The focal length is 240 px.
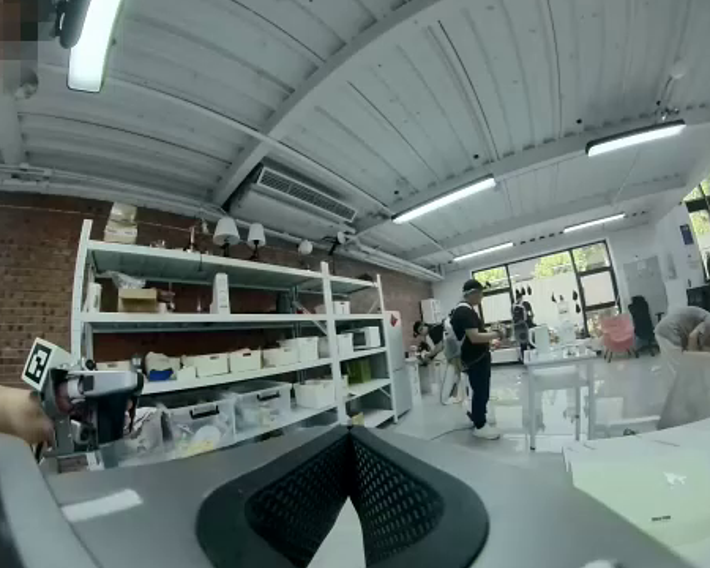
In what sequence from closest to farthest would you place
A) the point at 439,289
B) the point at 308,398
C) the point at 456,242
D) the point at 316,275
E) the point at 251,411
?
the point at 251,411 → the point at 308,398 → the point at 316,275 → the point at 456,242 → the point at 439,289

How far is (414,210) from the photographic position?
8.926 ft

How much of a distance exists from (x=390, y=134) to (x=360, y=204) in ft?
4.048

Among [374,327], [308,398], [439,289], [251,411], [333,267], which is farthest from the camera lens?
[439,289]

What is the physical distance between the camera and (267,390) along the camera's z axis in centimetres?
156.0

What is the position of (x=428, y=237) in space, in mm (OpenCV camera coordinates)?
(1403, -910, 4492)

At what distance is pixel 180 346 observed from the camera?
1780 mm

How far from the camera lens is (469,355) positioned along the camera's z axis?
6.902 feet

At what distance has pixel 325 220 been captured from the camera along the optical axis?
2890 millimetres

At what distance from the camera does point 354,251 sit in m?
3.725

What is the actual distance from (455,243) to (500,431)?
11.579 feet

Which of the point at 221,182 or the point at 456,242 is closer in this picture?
the point at 221,182

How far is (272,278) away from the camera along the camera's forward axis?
7.534ft

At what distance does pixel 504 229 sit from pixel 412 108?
320.5cm

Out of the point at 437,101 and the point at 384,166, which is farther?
the point at 384,166

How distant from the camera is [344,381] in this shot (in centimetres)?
278.6

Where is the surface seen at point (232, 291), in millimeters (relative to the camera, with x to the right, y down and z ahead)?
(-1283, 55, 2346)

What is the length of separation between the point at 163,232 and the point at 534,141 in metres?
3.912

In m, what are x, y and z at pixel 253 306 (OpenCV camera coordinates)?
(-1.117, 0.236, 2.486)

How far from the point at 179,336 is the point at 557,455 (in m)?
3.428

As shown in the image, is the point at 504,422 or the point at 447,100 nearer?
the point at 447,100

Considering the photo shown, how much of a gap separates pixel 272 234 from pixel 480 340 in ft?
8.256

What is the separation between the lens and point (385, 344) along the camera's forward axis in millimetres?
3104
